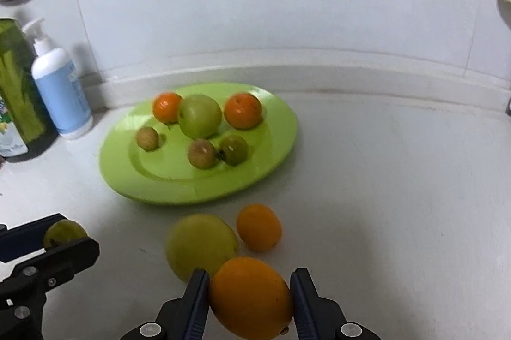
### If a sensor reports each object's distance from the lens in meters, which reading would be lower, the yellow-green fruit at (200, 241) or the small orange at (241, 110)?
The yellow-green fruit.

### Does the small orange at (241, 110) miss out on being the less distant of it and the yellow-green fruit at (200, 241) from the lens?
Yes.

